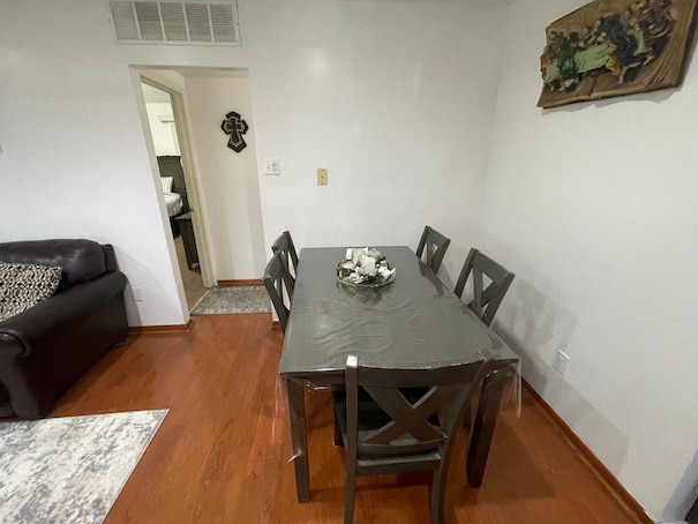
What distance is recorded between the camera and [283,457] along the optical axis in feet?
4.94

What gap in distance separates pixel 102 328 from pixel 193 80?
2370 mm

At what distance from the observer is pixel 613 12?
1252mm

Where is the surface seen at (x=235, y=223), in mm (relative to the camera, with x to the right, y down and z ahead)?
(-1259, -432, 3286)

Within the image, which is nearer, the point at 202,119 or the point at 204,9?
the point at 204,9

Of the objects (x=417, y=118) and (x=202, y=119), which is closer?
(x=417, y=118)

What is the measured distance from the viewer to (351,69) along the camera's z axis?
2086mm

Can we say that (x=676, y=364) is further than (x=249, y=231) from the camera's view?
No

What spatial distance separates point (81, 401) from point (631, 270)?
10.0 ft

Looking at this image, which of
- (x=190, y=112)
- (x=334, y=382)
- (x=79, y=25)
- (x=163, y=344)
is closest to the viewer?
(x=334, y=382)

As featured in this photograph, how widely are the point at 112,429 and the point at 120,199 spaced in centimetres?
156

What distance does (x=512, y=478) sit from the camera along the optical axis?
1.42 m

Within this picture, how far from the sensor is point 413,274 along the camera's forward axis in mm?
1845

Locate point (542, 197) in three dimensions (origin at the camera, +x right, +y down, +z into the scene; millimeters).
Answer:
(1167, -387, 1772)

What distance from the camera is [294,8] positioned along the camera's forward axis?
1941mm

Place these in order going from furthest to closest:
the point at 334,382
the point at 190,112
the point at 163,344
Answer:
the point at 190,112, the point at 163,344, the point at 334,382

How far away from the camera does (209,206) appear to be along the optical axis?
319 cm

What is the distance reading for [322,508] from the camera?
129 cm

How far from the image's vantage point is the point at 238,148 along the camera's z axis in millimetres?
3036

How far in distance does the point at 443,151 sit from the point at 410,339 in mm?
1705

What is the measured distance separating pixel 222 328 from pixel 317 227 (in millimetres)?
1249

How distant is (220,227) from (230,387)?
190 centimetres

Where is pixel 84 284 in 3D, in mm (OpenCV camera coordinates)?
(-1845, 156, 2065)
